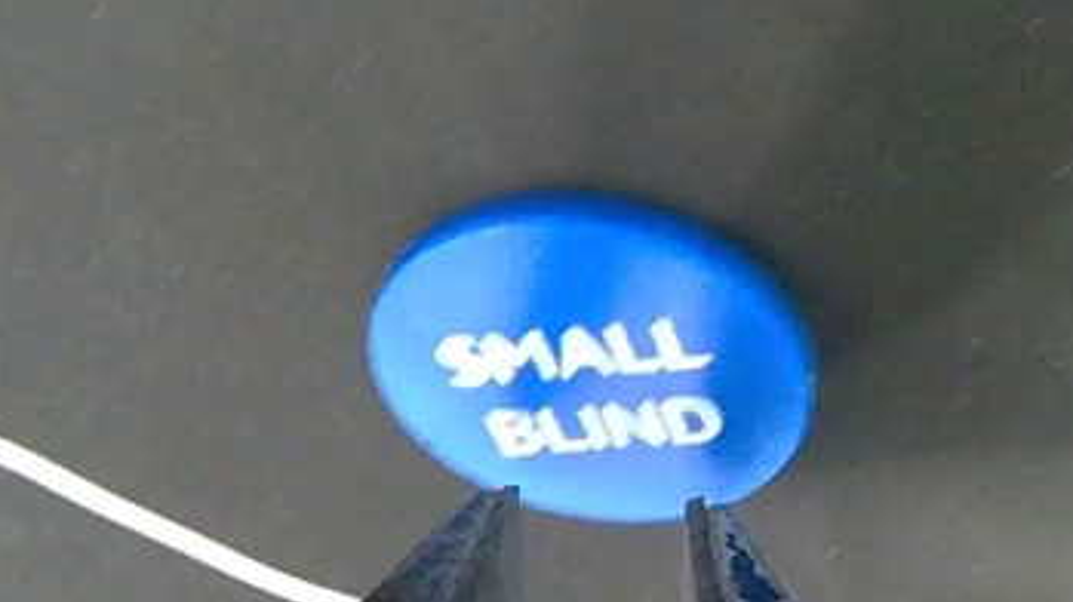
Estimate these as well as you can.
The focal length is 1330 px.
the blue round SMALL BLIND button width estimate	5 cm
camera-to-blue round SMALL BLIND button distance	14 cm
